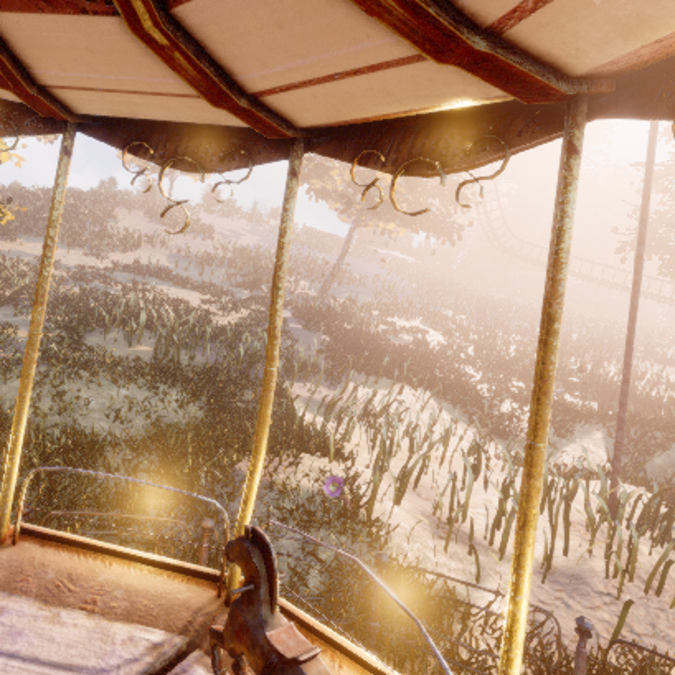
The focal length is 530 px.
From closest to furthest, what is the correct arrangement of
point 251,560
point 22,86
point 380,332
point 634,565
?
point 251,560
point 22,86
point 634,565
point 380,332

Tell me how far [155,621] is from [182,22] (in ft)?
12.2

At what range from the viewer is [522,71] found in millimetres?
2266

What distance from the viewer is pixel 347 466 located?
1028 cm

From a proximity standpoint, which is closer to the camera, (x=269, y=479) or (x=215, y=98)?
(x=215, y=98)

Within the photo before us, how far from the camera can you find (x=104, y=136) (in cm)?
420

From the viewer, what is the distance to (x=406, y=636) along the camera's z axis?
267 inches

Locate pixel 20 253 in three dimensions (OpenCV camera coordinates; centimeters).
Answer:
(-1814, -485, 2866)

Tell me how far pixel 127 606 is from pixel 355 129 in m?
3.73

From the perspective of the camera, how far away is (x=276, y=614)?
283 cm

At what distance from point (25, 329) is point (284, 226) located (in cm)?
1542

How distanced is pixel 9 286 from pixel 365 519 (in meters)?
19.4

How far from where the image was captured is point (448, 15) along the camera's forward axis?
191cm

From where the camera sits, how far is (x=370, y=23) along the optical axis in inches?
82.6

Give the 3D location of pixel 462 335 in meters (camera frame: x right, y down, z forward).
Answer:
(7.58, -0.28, 33.17)

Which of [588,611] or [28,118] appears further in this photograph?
[588,611]

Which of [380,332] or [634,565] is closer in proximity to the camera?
[634,565]

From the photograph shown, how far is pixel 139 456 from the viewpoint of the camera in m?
9.08

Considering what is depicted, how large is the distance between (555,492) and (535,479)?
9.22 metres

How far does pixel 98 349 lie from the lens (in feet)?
46.6

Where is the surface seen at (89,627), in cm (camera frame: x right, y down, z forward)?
(-161, 185, 352)

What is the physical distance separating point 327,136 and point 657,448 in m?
18.2

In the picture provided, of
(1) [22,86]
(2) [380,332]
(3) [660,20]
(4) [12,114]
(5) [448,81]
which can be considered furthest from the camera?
(2) [380,332]
